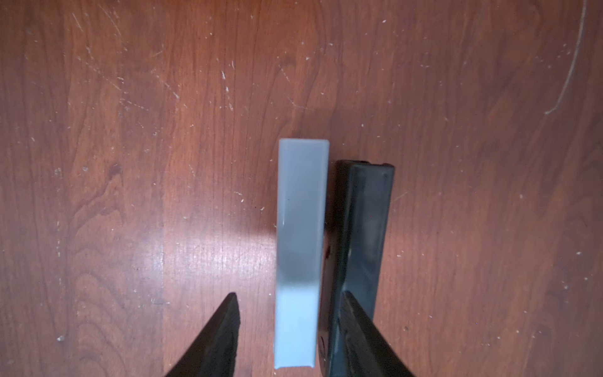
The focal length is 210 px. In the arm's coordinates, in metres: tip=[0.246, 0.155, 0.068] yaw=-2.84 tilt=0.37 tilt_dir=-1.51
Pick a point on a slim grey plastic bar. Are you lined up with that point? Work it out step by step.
Slim grey plastic bar: at (301, 212)
Spot straight below the gripper: (290, 277)
Offset right in the picture: about 0.006 m
Offset up in the picture: about 0.035 m
Picture right, in the arm's axes = (cos(yaw), sin(yaw)) = (cos(-2.84), sin(-2.84)) = (-0.955, -0.297)
Picture up, in the arm's axes = (-sin(yaw), cos(yaw)) = (0.297, -0.955)
Move = offset right * picture right + offset up * picture up = 0.006 * (-0.955, -0.297) + 0.035 * (0.297, -0.955) = (0.005, -0.035) m
New position = tip + move = (0.246, 0.155) + (0.005, -0.035) = (0.251, 0.120) m
Distance to move = sqrt(0.005^2 + (-0.035)^2) = 0.035 m
Lined up (within 0.02 m)? 0.035 >= 0.02, so no
